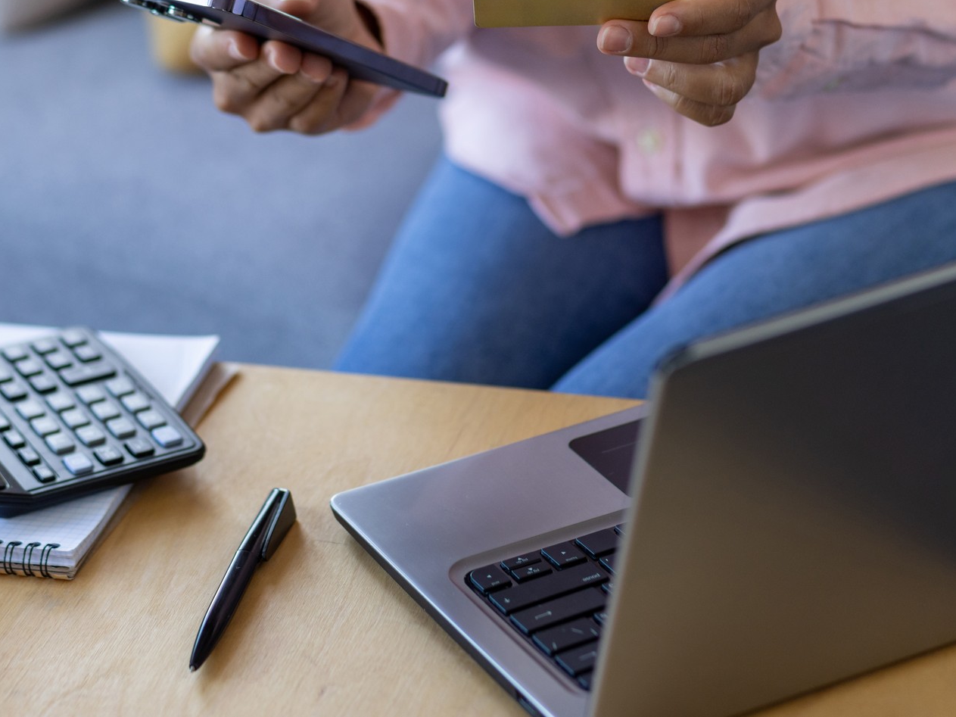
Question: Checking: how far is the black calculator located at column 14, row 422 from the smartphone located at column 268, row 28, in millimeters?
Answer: 207

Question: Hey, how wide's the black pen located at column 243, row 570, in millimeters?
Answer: 10

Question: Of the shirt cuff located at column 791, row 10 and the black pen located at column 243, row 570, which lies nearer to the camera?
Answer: black pen

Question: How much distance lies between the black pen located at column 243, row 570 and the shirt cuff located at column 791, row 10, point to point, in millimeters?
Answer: 363

